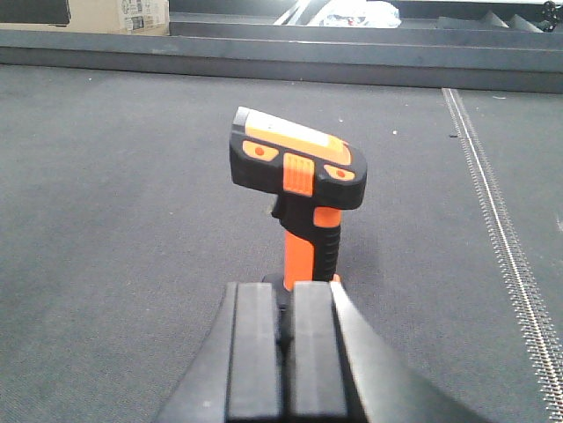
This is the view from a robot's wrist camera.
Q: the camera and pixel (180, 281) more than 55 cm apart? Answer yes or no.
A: no
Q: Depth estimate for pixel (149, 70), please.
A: 94.1 cm
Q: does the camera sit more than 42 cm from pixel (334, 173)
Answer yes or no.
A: no
